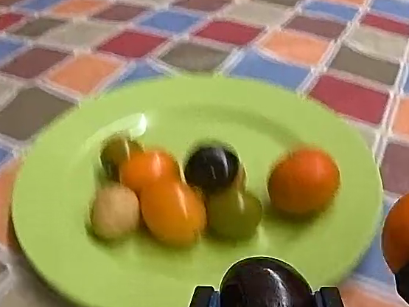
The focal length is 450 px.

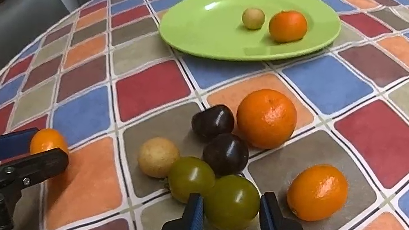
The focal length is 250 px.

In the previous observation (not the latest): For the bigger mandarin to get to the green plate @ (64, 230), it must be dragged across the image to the left.
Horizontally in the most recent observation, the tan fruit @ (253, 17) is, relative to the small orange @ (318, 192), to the left.
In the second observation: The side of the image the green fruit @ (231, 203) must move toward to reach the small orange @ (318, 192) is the right.
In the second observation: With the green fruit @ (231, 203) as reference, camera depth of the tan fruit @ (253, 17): farther.
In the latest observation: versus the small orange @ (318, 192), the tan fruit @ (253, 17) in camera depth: farther
